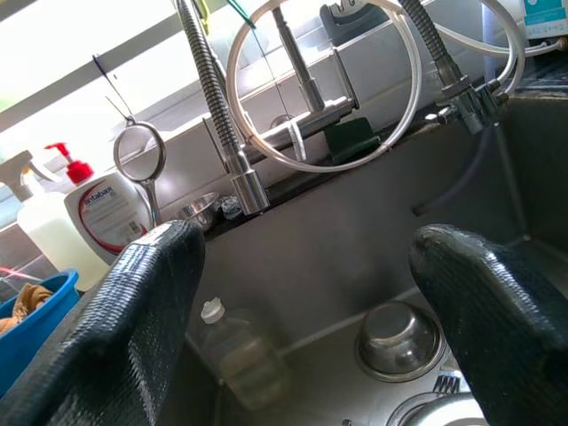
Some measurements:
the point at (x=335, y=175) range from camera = 46.1 centimetres
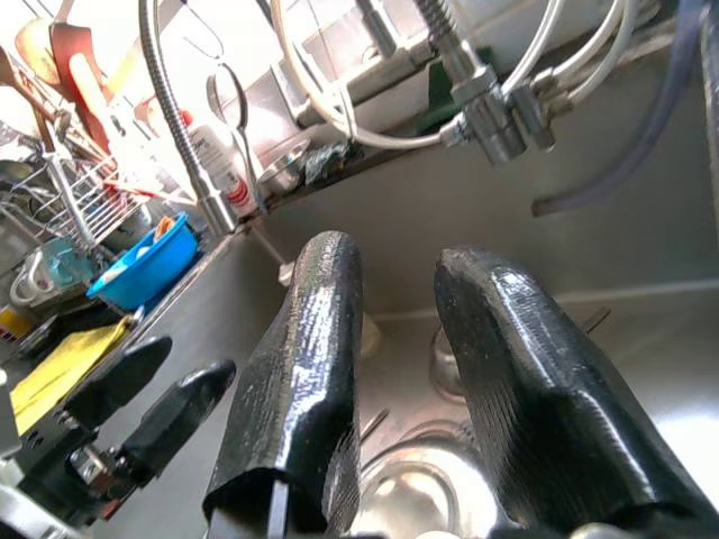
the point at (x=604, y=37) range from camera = 27.4 centimetres
